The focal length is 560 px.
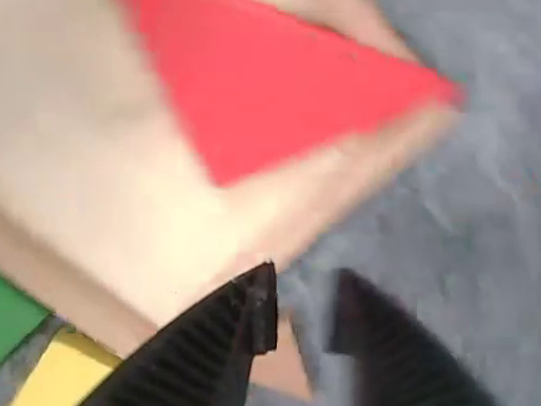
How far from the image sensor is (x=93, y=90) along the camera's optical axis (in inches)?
6.07

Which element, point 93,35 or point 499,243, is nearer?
point 93,35

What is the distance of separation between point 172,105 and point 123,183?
1.07 inches

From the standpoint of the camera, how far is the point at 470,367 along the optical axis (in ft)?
0.615

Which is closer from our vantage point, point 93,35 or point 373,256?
point 93,35

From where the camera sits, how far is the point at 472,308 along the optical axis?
0.179 m

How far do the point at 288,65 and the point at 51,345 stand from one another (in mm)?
108

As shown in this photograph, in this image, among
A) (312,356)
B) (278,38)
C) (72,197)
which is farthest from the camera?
(312,356)

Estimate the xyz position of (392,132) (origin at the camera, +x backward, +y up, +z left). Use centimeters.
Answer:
(-15.3, 2.0, -3.4)

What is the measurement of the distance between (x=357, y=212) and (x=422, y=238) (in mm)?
22

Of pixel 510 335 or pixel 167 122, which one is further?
pixel 510 335

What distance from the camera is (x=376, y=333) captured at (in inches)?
4.12

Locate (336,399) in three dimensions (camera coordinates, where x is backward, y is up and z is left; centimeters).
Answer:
(-19.4, -6.7, -2.3)

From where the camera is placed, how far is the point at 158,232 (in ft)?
0.554

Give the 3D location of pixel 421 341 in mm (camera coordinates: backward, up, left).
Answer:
(-102, -25, -28)

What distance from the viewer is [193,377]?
9.4cm

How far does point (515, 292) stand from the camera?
0.176 metres

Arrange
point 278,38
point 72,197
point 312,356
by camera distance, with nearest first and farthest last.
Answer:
point 278,38, point 72,197, point 312,356

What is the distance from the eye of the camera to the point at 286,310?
181 millimetres

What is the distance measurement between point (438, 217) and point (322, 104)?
52mm

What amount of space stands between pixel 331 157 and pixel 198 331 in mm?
72

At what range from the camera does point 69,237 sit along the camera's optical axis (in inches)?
6.68

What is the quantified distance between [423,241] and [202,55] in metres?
0.085
